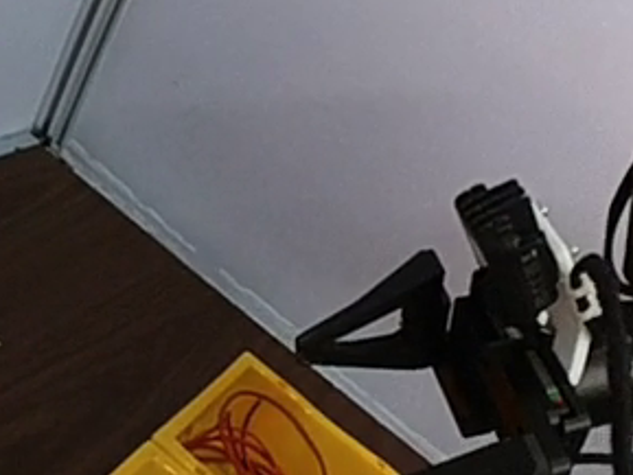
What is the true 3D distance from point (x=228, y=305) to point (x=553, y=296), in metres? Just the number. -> 0.428
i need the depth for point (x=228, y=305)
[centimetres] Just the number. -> 66.3
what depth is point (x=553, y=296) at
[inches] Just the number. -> 10.7
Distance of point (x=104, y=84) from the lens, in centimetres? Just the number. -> 72.4
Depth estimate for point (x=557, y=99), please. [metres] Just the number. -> 0.574
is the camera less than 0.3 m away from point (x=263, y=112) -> No.
